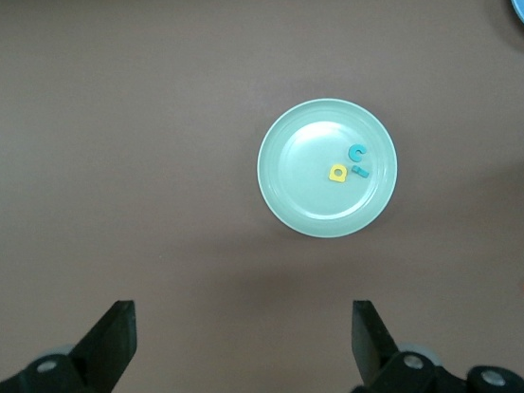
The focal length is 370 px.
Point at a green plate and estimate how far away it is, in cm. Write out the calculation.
Pixel: (310, 139)
Edges: (258, 168), (396, 168)
Size in the image = 396 - 258 = 138 px
Real size ~ 19.5 cm
Depth = focal length * real size / size in the image = 370 * 19.5 / 138 = 52.3 cm
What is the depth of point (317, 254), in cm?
55.0
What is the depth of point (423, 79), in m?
0.533
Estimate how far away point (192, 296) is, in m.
0.561
